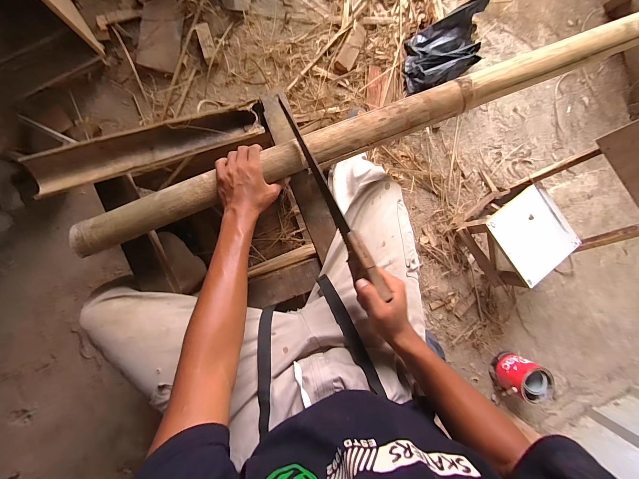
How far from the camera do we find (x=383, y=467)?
24.3cm

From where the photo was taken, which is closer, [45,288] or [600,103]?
[45,288]

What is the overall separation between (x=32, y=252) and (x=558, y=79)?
217.0 cm

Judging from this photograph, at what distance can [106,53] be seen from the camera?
90.7 cm

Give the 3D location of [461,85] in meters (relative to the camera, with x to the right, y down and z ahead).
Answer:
(0.279, -0.304, 0.538)

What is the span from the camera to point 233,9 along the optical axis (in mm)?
949

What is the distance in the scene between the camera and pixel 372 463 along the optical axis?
24.5 centimetres

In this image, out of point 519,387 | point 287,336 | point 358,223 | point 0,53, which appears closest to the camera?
point 287,336

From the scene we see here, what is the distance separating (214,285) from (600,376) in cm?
187.5

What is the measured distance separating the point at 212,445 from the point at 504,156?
1409mm

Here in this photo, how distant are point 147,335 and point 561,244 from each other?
1.30 m

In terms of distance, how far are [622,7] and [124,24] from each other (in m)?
2.01

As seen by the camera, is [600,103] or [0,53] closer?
[0,53]

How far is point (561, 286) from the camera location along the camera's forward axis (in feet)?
4.06

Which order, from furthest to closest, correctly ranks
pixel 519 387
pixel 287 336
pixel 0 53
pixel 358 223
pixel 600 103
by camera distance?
pixel 600 103 → pixel 519 387 → pixel 0 53 → pixel 358 223 → pixel 287 336

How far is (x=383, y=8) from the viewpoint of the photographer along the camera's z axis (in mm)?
1063

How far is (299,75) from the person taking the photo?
1.00 m

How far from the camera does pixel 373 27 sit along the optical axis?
1063 mm

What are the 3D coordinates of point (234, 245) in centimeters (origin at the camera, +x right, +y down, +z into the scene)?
(-13.0, 0.9, 42.0)

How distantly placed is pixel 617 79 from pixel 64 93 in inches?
86.10

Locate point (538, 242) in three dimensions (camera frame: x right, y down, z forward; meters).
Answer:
(0.788, 0.009, 0.986)

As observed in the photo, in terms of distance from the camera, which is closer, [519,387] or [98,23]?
[98,23]

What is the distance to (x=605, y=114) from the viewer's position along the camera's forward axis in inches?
48.52
